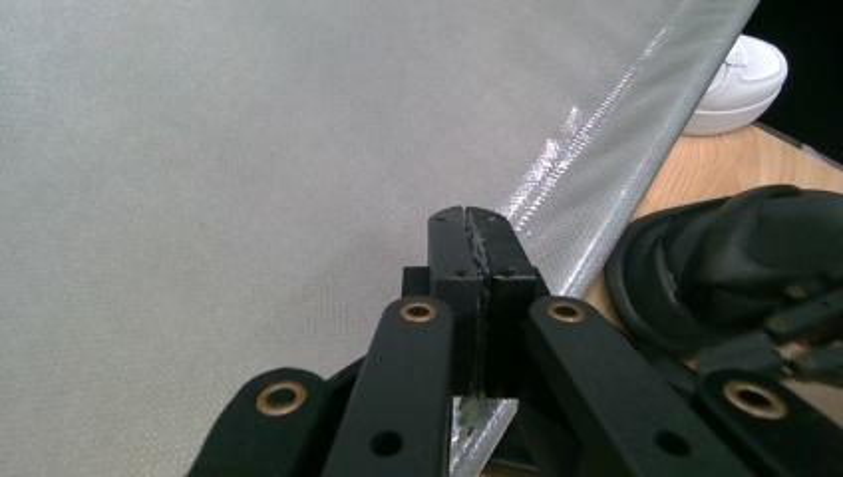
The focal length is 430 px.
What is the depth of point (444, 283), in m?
0.078
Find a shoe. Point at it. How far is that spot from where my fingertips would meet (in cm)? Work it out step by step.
Where the fingertips would meet: at (460, 246), depth ~ 11.2 cm
Shoe: at (748, 82), depth ~ 40.7 cm
Ahead = object depth - fingertip depth = 40.7 - 11.2 = 29.5 cm
Right of the fingertips ~ 30.1 cm
Down from the fingertips ~ -15.0 cm
Distance = sqrt(ahead**2 + right**2 + down**2) = sqrt(29.5**2 + 30.1**2 + (-15.0)**2) = 44.7 cm
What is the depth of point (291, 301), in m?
0.106
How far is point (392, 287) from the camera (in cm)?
9.9
